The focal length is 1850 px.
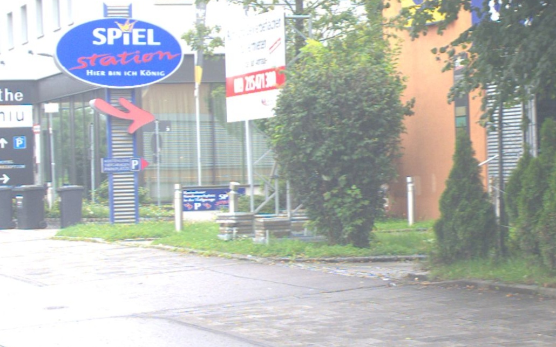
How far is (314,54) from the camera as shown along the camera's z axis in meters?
29.4

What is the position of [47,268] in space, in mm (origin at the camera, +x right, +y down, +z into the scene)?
(-3394, 1394, 27277)

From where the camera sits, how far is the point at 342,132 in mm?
24609

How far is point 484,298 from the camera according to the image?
16991 millimetres

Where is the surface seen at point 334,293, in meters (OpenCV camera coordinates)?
(0.58, 1.23, 19.05)

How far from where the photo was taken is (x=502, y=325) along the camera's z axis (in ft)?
49.0

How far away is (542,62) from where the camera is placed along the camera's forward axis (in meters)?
18.2

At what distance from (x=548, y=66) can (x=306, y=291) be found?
356 centimetres

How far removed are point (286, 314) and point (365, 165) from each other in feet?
26.0

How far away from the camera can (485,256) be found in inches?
734

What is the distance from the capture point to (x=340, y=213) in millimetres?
24985

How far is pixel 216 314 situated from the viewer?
1762cm

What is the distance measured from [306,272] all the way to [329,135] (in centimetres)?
293

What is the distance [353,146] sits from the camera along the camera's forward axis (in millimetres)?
24406

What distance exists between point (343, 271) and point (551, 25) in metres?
4.24

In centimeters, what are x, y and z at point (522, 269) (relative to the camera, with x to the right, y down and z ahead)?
(233, 91, 1761)

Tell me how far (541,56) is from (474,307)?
11.5 feet
